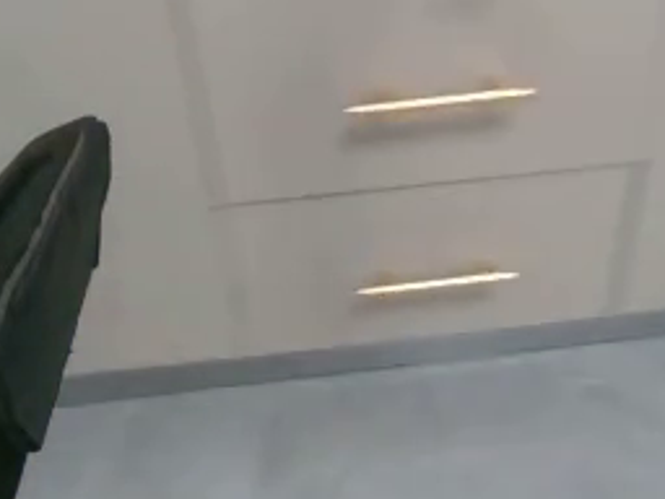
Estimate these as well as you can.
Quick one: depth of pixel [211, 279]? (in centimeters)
84.0 centimeters

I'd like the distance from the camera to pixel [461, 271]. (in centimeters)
85.5 centimeters

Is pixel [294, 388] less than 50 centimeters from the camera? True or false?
False

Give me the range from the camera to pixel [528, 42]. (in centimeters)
68.5 centimeters

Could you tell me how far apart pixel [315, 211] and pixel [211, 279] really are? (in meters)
0.129 meters

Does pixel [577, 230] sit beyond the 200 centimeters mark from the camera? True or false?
False

